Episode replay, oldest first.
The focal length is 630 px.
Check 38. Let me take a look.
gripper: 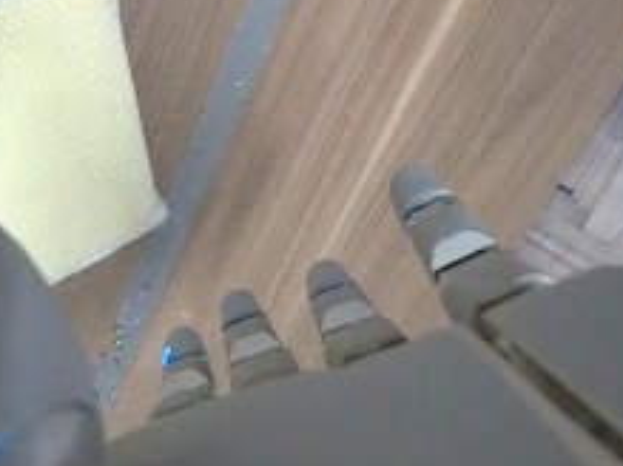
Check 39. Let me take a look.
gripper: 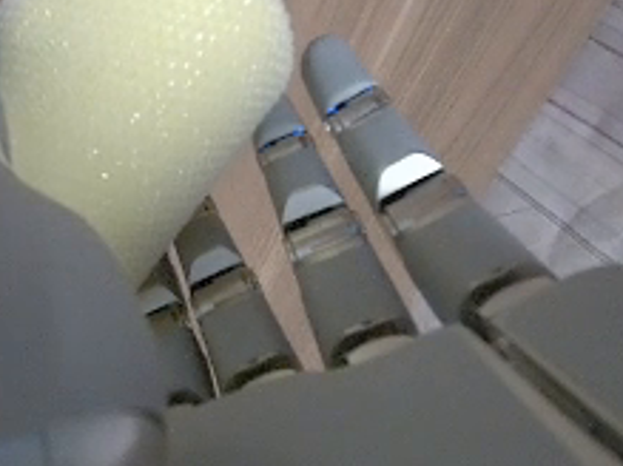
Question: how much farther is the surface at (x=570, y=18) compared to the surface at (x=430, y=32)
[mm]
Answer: The camera's distance to the surface at (x=570, y=18) is greater than its distance to the surface at (x=430, y=32) by 72 mm.

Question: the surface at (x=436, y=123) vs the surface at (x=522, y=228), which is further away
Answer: For the surface at (x=436, y=123) versus the surface at (x=522, y=228), the deeper object is the surface at (x=522, y=228).

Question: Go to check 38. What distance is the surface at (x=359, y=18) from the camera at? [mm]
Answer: The z-distance from the camera to the surface at (x=359, y=18) is 276 mm.

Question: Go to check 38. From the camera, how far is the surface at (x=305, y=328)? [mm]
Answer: The surface at (x=305, y=328) sits 360 mm from the camera.

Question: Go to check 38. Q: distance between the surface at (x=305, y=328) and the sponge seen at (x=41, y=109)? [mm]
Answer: Between the surface at (x=305, y=328) and the sponge seen at (x=41, y=109), the distance is 209 mm.

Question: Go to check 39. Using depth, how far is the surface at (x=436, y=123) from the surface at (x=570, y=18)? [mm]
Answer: Between the surface at (x=436, y=123) and the surface at (x=570, y=18), the distance is 88 mm.

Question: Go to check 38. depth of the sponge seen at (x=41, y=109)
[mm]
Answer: Along the camera's viewing axis, the sponge seen at (x=41, y=109) is 186 mm out.

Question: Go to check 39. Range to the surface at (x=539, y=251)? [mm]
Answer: Along the camera's viewing axis, the surface at (x=539, y=251) is 430 mm out.

